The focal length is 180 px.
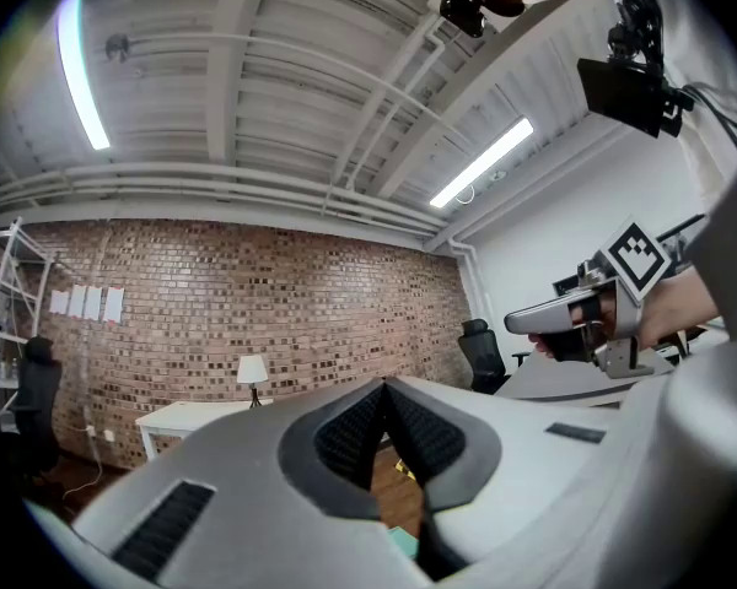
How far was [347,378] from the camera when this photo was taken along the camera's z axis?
161.6 centimetres

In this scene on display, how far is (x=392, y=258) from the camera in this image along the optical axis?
2280 millimetres

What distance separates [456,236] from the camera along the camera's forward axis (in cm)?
232.8

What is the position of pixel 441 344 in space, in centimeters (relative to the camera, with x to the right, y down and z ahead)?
(94.4, 65.1, 226.5)

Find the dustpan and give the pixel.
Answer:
(402, 544)

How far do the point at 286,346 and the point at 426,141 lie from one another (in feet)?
6.731

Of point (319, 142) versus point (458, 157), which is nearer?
point (319, 142)

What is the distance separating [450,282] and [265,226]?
101.09 inches

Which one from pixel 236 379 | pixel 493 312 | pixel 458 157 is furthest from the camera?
pixel 493 312

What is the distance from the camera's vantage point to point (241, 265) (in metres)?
1.436

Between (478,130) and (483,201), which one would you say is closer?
(478,130)

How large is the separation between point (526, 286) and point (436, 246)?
51.90 inches

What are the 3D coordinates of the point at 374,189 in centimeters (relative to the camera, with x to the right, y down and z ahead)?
(5.6, -113.7, 182.9)

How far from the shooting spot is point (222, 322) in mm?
1262

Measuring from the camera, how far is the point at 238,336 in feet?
4.255

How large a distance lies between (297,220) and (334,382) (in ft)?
5.359

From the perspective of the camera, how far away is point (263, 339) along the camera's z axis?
138.7cm

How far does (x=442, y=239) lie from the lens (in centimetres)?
233.6
